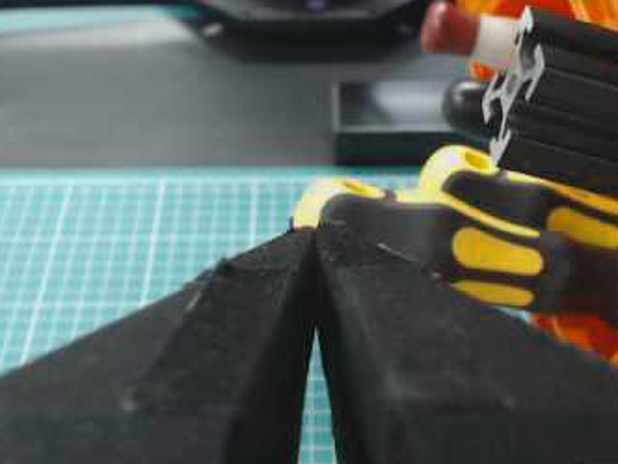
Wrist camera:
Of the surface at (161, 215) and the surface at (419, 218), which sits deeper in the scene? surface at (161, 215)
Of the surface at (241, 336) and the surface at (285, 36), which sits deeper in the scene? surface at (285, 36)
Of the surface at (419, 148) and the surface at (71, 461), which sits deeper in the scene? surface at (419, 148)
Distance of the surface at (399, 181) from the lens in centimetres? Number only. 58.9
